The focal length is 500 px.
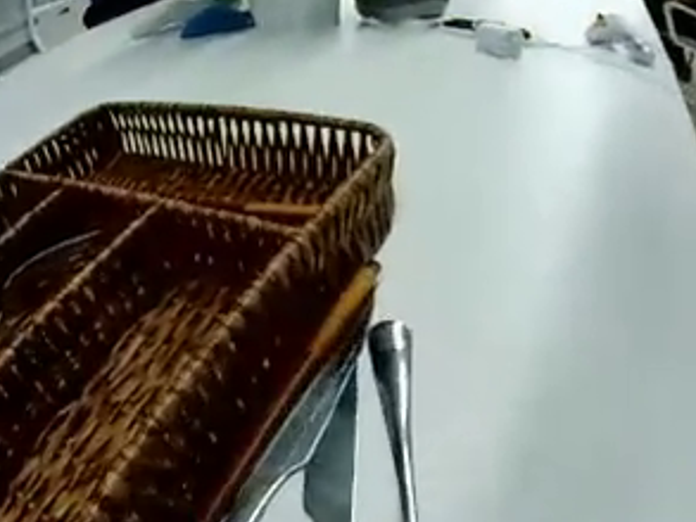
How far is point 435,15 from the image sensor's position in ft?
2.149

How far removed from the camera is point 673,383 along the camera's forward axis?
18.4cm

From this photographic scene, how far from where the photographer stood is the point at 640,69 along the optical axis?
0.552m

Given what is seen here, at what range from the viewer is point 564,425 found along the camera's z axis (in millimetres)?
173

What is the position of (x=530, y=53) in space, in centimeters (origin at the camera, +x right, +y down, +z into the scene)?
(22.0, -26.9, 56.1)

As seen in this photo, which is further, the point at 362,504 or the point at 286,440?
the point at 286,440

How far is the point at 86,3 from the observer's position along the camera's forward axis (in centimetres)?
241.7

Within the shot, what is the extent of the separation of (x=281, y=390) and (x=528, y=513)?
0.102 metres

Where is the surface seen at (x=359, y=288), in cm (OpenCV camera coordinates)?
(0.5, 1.2, 22.5)

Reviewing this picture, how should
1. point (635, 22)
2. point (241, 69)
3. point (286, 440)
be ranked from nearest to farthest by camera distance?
point (286, 440), point (241, 69), point (635, 22)

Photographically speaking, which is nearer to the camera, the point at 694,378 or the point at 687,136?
the point at 694,378

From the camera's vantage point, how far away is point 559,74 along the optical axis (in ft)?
1.630

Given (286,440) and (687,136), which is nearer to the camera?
(286,440)

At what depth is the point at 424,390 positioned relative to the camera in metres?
0.190

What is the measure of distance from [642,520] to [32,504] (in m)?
0.233

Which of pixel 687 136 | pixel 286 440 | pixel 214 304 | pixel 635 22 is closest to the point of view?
pixel 286 440

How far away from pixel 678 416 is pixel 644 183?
0.205 m

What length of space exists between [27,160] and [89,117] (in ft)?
0.196

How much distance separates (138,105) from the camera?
328mm

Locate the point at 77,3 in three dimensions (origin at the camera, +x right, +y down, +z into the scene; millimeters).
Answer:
(-1600, -1596, 2374)

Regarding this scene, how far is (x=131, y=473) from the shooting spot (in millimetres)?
120

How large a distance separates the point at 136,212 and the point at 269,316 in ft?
0.353

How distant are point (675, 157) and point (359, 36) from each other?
0.413 meters
